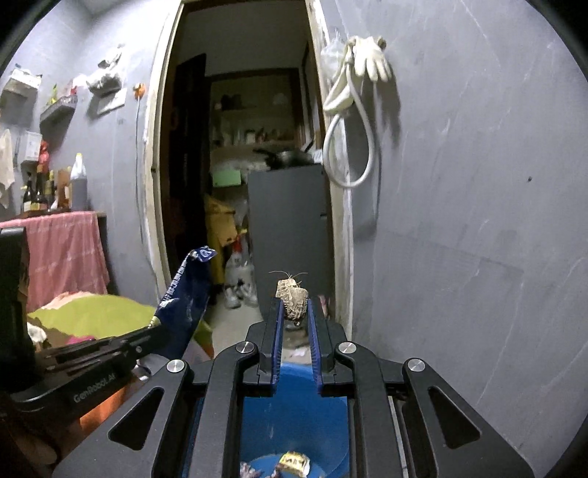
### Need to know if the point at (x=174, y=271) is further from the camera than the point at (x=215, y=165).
No

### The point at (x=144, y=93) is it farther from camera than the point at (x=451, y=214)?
Yes

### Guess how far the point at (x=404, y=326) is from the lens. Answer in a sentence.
The camera is separated from the point at (x=404, y=326) by 61.0 centimeters.

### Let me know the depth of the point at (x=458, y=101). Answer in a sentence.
The point at (x=458, y=101) is at a depth of 28.4 centimeters.

